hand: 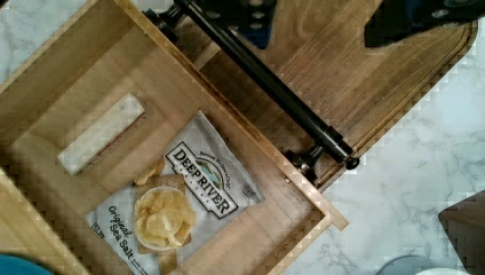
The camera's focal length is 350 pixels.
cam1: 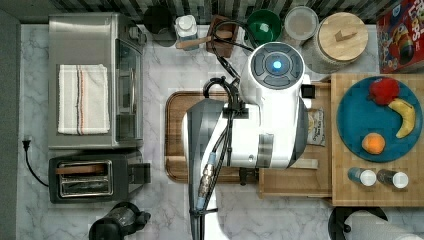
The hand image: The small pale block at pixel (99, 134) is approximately 1.2 inches in width.
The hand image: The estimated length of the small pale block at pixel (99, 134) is 4.6 inches.
